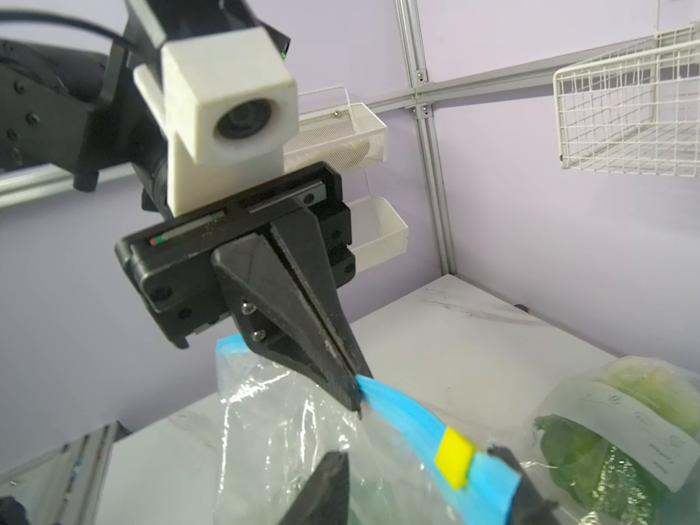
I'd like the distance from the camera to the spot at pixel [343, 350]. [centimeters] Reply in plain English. Looking through the camera, the spot at pixel [343, 350] is about 16.1cm away.
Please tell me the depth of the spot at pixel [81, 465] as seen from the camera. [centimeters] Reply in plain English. The spot at pixel [81, 465] lies at roughly 66.7cm from the camera.
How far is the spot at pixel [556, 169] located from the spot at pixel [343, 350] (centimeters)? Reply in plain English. The actual distance between the spot at pixel [556, 169] and the spot at pixel [343, 350] is close to 51.7cm.
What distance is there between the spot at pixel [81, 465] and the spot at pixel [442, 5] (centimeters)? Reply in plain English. Between the spot at pixel [81, 465] and the spot at pixel [442, 5], the distance is 94.0cm.
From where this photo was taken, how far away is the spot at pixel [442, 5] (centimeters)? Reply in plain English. The spot at pixel [442, 5] sits 64.4cm from the camera.
